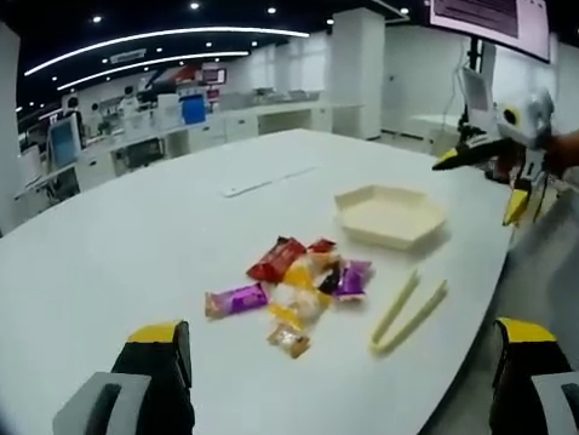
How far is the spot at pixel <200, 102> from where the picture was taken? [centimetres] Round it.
Somewhere near 228 cm.
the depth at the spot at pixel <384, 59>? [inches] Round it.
The spot at pixel <384, 59> sits about 165 in away.
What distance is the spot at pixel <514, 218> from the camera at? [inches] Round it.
I'd estimate 8 in.
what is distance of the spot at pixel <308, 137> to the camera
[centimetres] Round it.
I'd estimate 122 cm.
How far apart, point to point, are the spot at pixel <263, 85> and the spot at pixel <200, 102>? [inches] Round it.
approx 179 in
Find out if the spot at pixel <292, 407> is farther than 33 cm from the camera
nope
